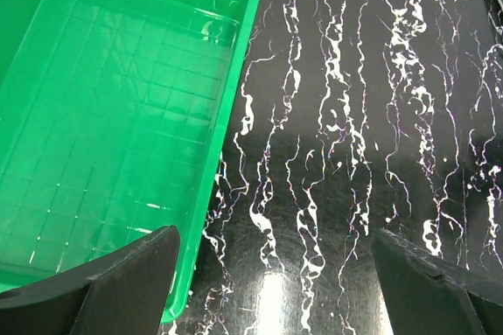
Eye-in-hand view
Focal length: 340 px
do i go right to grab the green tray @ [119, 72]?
no
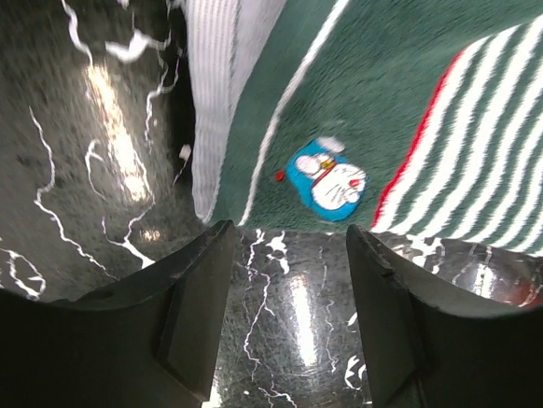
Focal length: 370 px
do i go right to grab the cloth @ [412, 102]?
yes
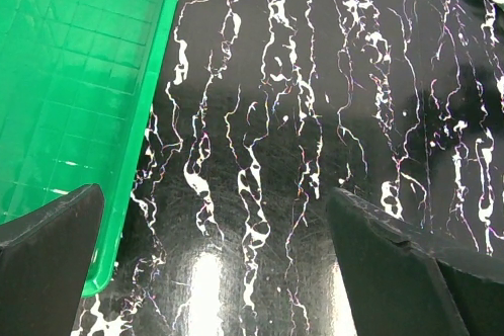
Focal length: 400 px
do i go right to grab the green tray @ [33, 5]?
no
